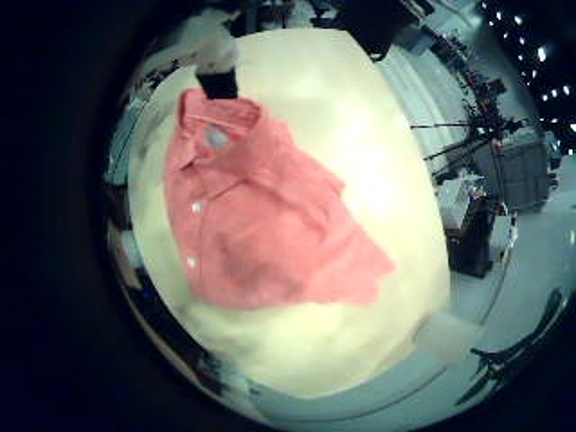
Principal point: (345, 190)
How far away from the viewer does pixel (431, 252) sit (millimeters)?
310 mm.
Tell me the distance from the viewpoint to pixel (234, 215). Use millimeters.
140 mm.
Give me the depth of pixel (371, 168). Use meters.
0.258 m.
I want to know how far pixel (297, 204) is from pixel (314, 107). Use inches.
7.2 in.
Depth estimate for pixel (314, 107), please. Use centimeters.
22.6 cm.
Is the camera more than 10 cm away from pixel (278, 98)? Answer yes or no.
Yes.
